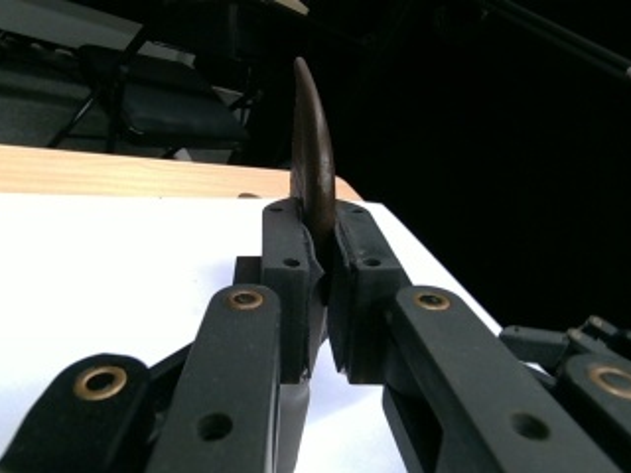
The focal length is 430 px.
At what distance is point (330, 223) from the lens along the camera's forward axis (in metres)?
0.10

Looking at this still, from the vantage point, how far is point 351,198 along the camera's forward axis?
27.78 inches

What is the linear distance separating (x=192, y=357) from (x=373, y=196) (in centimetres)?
148.5

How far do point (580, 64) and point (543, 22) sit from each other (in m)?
0.14

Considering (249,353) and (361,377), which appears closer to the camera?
(249,353)

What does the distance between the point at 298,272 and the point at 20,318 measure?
0.26 meters

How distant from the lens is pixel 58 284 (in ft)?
0.96

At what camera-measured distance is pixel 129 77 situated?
106.8 centimetres

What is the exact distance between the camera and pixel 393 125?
57.05 inches

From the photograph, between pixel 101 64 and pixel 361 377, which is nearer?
pixel 361 377

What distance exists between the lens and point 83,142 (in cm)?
141.8

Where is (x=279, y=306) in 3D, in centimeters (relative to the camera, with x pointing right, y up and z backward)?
(-0.6, -1.2, -7.4)

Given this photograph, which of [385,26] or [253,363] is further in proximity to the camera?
[385,26]

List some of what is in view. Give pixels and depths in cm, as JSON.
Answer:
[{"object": "comb", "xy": [314, 148], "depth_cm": 10.0}]

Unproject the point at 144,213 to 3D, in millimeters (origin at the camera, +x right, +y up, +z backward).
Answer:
(-163, 22, -398)

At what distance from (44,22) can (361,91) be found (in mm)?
1058

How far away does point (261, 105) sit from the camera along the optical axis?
129.3 centimetres

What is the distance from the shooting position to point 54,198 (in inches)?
13.86
